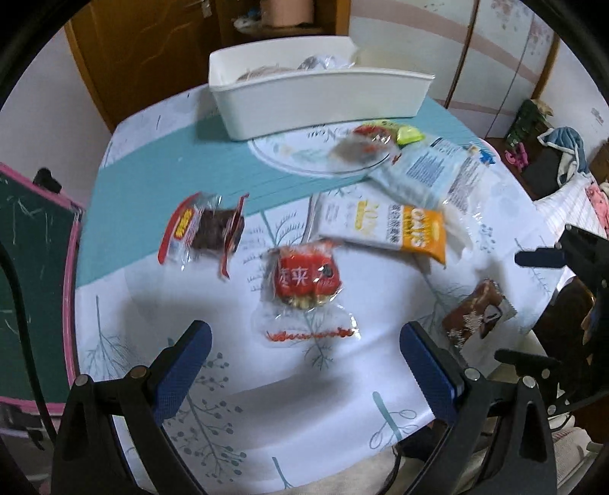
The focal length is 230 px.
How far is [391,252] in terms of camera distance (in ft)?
0.646

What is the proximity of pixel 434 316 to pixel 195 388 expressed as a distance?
0.665 feet

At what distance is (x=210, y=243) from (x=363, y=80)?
0.259 m

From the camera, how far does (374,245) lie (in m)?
0.200

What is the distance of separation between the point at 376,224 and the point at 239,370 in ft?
0.516

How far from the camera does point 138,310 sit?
17.5cm

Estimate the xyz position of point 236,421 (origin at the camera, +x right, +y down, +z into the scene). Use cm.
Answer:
(-4.9, 12.2, 13.8)

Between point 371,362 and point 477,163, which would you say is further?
point 477,163

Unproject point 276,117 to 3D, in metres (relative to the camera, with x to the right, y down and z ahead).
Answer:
(-0.031, -0.171, 0.246)

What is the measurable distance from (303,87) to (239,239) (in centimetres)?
18.7

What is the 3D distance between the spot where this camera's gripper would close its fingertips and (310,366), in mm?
52

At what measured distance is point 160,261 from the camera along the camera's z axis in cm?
19.4

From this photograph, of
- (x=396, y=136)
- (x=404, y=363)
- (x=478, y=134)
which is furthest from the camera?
(x=478, y=134)

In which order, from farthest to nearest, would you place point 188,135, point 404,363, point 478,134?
point 478,134
point 188,135
point 404,363

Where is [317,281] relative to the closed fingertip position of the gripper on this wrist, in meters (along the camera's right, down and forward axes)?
(0.010, -0.019, 0.027)

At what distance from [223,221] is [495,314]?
0.819 ft

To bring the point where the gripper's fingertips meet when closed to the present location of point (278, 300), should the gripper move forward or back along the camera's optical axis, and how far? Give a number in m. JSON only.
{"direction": "forward", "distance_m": 0.050}

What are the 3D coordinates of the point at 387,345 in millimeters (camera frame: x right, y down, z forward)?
(65, 67, 163)

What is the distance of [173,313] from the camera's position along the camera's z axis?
0.574 ft

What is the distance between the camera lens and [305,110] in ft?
0.814

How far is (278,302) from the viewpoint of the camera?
7.07 inches

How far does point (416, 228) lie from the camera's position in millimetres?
176

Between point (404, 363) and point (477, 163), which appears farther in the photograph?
point (477, 163)

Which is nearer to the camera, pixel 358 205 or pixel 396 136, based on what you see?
pixel 358 205

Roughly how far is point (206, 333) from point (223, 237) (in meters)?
0.094

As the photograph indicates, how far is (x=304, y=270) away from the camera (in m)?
0.158

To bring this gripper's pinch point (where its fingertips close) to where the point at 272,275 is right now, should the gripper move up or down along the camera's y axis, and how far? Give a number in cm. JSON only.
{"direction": "up", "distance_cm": 2.1}
